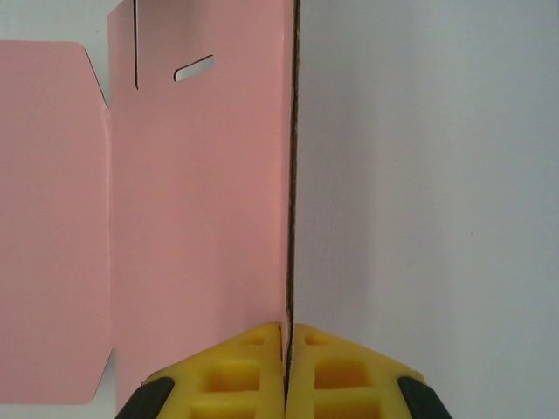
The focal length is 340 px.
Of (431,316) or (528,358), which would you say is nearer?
(431,316)

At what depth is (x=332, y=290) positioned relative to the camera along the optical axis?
0.310 metres

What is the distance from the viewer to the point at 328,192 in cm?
31.5

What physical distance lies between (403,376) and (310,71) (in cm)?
29.9

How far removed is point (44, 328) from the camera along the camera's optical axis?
21.4cm

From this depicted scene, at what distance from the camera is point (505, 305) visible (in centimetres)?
38.8

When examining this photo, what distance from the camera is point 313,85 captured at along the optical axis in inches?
12.46

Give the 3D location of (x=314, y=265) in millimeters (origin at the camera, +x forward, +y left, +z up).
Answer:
(305, -30, -50)

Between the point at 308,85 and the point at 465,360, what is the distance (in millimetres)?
328

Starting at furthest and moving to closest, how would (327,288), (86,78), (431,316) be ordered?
(431,316)
(327,288)
(86,78)

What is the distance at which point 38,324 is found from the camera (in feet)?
0.700

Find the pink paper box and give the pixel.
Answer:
(196, 218)

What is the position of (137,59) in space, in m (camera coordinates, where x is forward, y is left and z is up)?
(0.174, 0.074, 0.077)

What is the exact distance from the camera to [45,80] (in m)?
0.202

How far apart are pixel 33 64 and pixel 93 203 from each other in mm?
88

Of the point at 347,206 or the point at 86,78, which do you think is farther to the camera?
the point at 347,206

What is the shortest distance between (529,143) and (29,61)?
512 millimetres

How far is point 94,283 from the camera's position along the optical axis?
0.709ft
